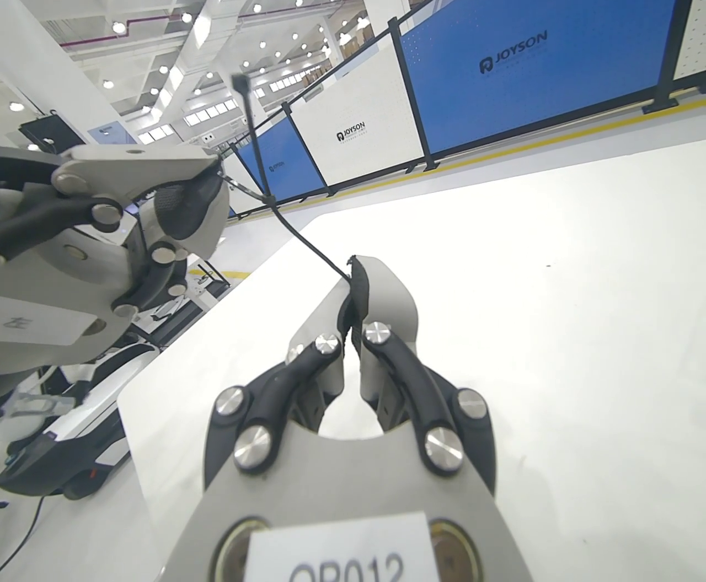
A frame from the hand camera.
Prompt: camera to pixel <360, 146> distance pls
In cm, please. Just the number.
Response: 258.2

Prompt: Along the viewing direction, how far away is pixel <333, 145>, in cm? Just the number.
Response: 270.4

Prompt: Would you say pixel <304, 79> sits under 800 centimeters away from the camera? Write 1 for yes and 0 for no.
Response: 1

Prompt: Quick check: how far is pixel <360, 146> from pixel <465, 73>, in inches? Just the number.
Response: 42.6

